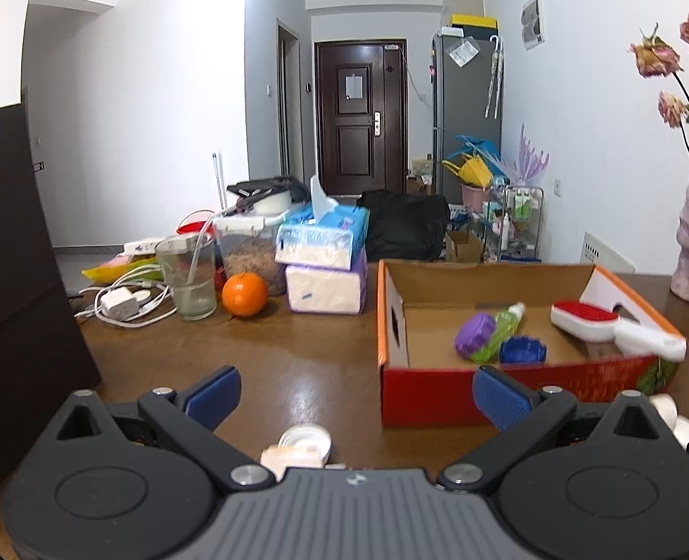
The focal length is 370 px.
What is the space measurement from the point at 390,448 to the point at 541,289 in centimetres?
33.6

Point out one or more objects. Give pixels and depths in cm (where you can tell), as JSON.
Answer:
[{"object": "red cardboard box", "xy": [436, 396], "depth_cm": 28.2}, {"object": "blue cap", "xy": [522, 350], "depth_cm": 36.6}, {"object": "dark panel", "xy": [13, 271]}, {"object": "red-and-white brush", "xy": [595, 322], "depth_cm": 33.7}, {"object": "green spray bottle", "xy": [504, 327], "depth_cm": 39.5}, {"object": "purple cap", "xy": [475, 334], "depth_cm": 36.6}]

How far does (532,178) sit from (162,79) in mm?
2894

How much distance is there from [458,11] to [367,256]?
2.958 meters

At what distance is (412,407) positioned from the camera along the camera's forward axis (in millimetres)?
291

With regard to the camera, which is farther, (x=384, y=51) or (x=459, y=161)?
(x=384, y=51)

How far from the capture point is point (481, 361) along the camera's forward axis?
1.256ft

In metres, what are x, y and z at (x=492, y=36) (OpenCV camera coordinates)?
(1.223, -2.044, 2.381)

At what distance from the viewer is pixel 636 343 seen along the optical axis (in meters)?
0.278

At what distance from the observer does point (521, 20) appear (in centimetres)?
179.1

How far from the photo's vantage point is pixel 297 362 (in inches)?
15.84

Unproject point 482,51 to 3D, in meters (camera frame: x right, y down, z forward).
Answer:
(1.117, -1.882, 2.420)

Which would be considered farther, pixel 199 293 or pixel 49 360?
pixel 199 293

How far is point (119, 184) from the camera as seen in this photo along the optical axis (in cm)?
283.3

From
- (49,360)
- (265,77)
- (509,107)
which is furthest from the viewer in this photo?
(265,77)

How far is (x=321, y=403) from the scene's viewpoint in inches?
13.43

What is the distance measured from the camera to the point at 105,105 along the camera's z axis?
8.303 ft

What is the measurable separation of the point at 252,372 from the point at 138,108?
3123 millimetres
